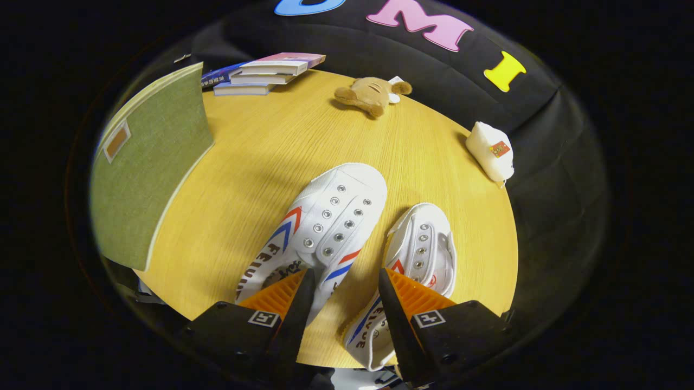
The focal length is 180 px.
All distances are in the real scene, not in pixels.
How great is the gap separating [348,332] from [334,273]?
7.9 cm

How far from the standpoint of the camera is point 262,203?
0.202 m

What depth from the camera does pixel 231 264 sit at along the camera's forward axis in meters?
0.156

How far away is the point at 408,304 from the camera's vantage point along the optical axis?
8.6 centimetres

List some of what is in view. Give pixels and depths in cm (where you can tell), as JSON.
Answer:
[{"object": "wooden table", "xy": [255, 157], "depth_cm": 23.1}, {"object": "green fabric storage box", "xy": [146, 168]}, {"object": "smaller-looking shoe", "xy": [423, 249], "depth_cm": 16.9}, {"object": "plush toy", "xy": [371, 93], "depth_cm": 32.1}, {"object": "larger-looking shoe", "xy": [320, 227]}, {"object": "white pouch", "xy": [490, 151], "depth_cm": 33.2}]

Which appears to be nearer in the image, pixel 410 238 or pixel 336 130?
pixel 410 238

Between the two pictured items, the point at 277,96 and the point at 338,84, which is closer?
the point at 277,96

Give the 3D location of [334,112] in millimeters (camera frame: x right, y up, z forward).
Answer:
(-37, 216, 331)

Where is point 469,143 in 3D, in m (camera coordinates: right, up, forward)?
(0.332, 0.189, 0.399)

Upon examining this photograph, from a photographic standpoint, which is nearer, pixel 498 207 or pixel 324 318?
pixel 324 318

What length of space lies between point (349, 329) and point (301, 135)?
1.053 feet

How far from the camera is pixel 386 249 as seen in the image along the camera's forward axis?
7.63 inches

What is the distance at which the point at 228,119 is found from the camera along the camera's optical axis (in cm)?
25.5

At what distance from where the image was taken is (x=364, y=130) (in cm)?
32.1

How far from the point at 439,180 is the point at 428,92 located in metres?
0.501

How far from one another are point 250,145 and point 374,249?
25.7 cm

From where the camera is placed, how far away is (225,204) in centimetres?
18.7

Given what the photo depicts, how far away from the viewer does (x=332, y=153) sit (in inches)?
10.58
